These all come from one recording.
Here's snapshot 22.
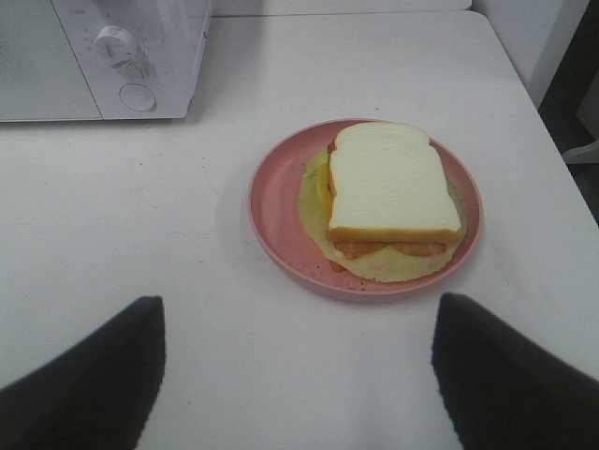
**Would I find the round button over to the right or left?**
Left

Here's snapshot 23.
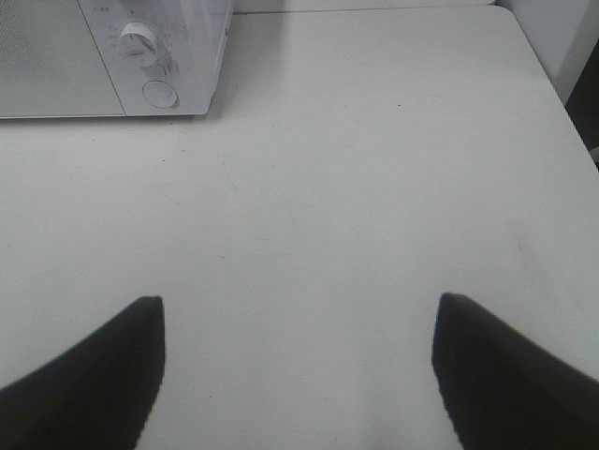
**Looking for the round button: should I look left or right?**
Left

